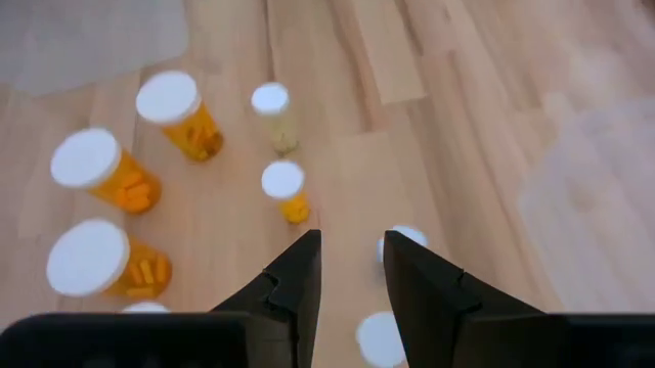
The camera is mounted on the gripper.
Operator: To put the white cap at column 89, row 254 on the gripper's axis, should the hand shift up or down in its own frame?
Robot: down
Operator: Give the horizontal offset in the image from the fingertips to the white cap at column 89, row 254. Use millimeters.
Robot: 151 millimeters left
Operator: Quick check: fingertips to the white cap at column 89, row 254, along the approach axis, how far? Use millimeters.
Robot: 73 millimeters
